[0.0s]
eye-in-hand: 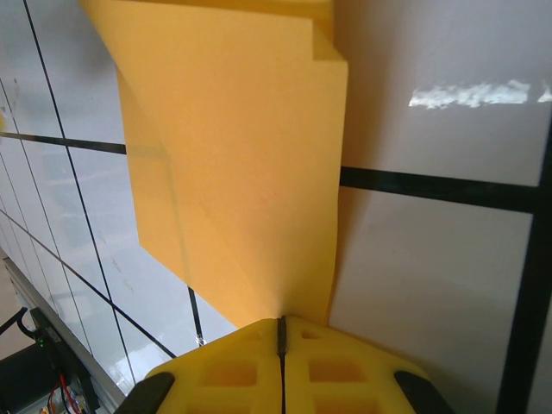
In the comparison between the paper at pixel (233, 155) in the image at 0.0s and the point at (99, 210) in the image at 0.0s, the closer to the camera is the paper at pixel (233, 155) in the image at 0.0s.
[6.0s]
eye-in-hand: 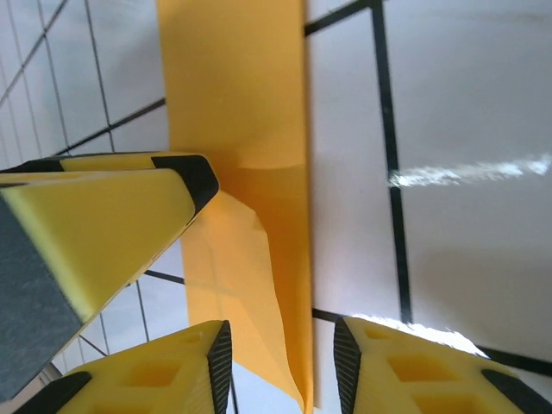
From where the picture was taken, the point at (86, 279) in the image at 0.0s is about 0.24m away.
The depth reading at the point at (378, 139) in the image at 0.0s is 0.06m.
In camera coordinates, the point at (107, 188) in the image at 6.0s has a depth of 0.08m.
